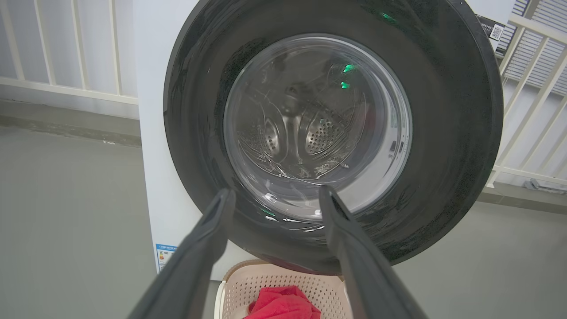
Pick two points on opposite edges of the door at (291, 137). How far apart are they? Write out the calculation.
Real size ≈ 43.9 cm
Opposite edges: (166, 137), (500, 137)
Size in the image = 500 − 166 = 334 px
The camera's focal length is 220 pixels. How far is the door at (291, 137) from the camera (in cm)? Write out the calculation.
Distance = focal length × real size ÷ size in the image = 220 × 43.9 ÷ 334 = 28.9 cm
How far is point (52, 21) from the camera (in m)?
0.806
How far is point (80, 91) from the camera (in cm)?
91.4
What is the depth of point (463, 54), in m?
0.221
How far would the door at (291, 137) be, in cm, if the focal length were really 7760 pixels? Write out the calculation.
Distance = focal length × real size ÷ size in the image = 7760 × 43.9 ÷ 334 = 1020.0 cm
